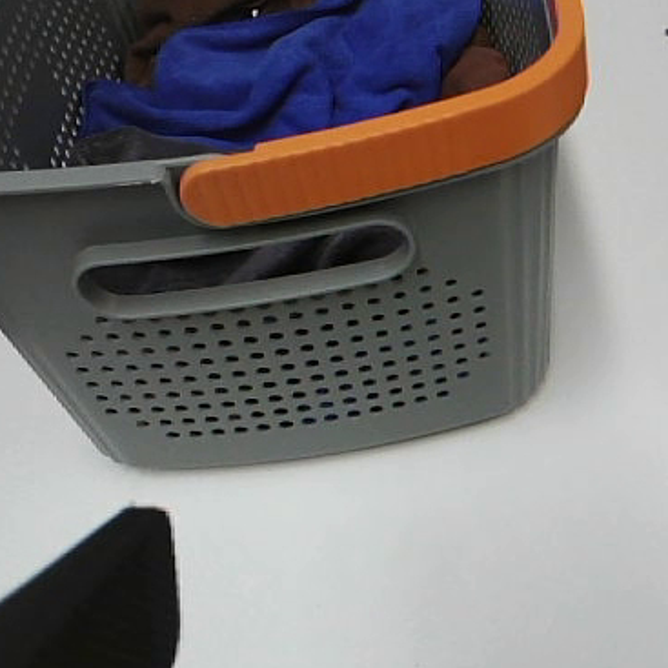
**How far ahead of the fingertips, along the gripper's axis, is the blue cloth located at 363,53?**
44.0cm more.

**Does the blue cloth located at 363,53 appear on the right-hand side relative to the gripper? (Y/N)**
N

